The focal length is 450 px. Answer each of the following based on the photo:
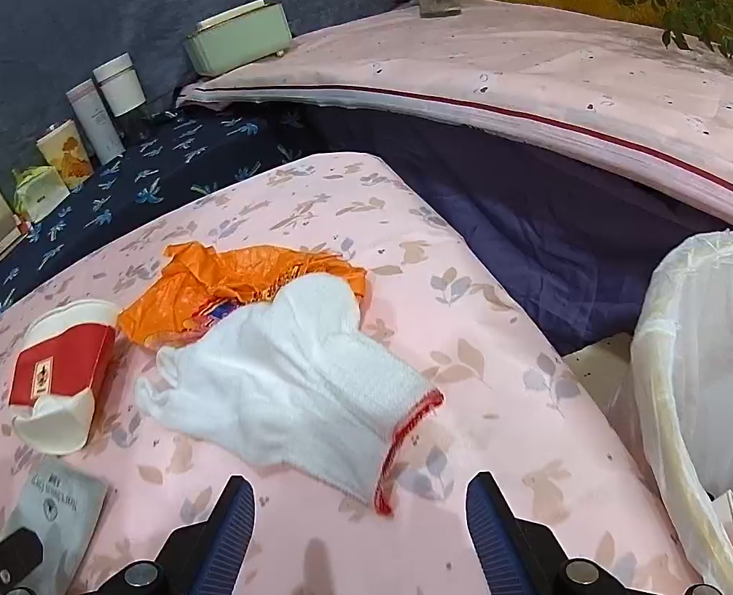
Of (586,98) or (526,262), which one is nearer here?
(586,98)

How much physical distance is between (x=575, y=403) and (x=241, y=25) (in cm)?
85.4

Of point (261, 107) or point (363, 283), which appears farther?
point (261, 107)

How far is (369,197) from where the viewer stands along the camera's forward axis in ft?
1.070

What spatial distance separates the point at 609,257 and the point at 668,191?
0.915 ft

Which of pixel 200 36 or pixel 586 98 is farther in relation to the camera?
pixel 200 36

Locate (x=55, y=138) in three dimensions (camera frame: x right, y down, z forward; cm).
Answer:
(-58.9, -33.7, 68.4)

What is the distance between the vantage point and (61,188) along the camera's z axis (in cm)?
70.7

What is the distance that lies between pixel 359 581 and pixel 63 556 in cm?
14.9

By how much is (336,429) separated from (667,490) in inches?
4.97

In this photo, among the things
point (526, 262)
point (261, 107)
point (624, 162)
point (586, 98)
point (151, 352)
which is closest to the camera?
point (151, 352)

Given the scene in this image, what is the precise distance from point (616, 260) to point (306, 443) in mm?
508

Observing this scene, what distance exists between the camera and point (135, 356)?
25.9cm

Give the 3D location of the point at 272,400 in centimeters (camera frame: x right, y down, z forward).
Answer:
(-3.9, 4.1, 17.8)

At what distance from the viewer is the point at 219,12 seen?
0.823m

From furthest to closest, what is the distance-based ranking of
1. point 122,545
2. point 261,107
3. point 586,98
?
point 261,107 → point 586,98 → point 122,545

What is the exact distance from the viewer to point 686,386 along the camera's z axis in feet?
0.807

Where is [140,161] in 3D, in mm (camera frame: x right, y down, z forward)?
(-402, -262, 725)

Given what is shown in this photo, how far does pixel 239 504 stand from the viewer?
9.7 cm

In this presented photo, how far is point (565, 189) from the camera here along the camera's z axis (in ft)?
1.648

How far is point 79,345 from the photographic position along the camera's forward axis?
230 mm

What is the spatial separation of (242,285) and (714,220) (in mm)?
340

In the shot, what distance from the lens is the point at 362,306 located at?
24.0 cm
